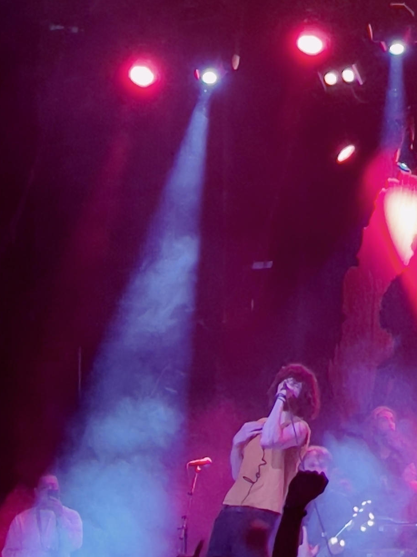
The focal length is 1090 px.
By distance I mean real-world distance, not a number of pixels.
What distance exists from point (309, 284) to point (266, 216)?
0.80 meters

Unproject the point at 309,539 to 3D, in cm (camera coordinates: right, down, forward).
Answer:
(91, 233, 966)

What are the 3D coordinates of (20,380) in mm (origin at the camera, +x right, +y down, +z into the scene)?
(-1846, 1003, 10840)

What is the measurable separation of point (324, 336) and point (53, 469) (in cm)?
299

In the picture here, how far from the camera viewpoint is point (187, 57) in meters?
9.72

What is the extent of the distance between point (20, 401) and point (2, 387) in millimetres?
224

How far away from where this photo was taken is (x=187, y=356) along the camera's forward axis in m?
11.0

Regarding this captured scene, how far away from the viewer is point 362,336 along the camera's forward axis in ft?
34.9

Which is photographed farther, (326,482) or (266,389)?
(266,389)

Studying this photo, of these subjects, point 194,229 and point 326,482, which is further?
point 194,229

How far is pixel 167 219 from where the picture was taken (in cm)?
1102

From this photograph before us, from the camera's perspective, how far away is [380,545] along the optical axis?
9.09m

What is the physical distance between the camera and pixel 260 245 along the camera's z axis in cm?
1096

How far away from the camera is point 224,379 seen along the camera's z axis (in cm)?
1087

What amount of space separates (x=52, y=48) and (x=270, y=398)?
3927mm

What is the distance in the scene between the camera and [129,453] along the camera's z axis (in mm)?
10906

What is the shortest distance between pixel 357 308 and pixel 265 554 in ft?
13.5

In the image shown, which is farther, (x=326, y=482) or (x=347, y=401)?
(x=347, y=401)

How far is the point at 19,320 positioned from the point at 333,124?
12.2ft

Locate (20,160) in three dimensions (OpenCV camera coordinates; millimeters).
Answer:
(-1807, -1135, 10671)

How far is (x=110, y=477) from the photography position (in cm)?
1084
